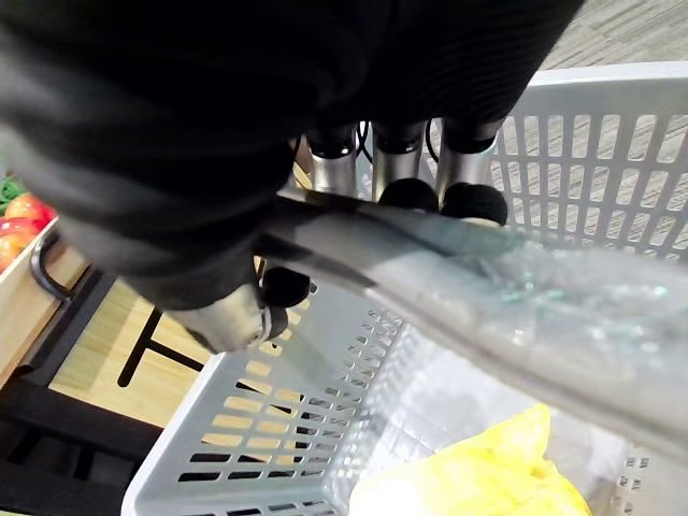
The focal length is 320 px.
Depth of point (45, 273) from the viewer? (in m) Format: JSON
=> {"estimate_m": 0.408}
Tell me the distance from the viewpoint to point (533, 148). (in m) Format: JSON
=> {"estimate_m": 0.213}
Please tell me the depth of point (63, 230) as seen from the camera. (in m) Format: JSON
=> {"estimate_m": 0.061}
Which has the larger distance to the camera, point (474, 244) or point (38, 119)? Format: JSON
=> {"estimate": "point (474, 244)"}
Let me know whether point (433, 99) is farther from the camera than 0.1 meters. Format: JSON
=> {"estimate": false}
